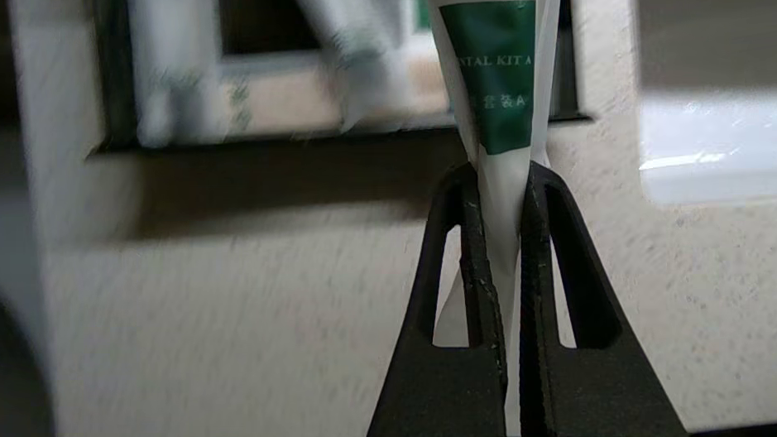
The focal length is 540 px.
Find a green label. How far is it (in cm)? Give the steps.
Pixel: (489, 26)
Endpoints: (487, 2), (495, 154)
Size in pixels = √((495 - 487)² + (154 - 2)²) = 152 px
Physical size ≈ 3.1 cm
Distance from the camera = focal length × physical size / size in pixels = 540 × 3.1 / 152 = 11.0 cm
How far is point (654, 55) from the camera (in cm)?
32.6
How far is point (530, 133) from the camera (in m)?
0.116
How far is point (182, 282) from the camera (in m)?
0.274
